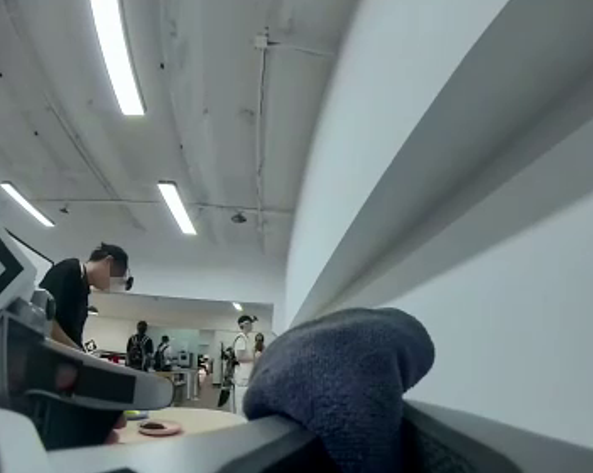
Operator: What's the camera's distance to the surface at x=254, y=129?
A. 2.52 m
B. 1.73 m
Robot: A
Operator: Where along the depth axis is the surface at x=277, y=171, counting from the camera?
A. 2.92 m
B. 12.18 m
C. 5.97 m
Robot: A
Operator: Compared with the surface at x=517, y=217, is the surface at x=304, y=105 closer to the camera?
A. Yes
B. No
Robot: B
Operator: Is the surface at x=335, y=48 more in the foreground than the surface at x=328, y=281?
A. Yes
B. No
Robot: B
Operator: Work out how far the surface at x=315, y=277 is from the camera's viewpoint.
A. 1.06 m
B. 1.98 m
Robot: A
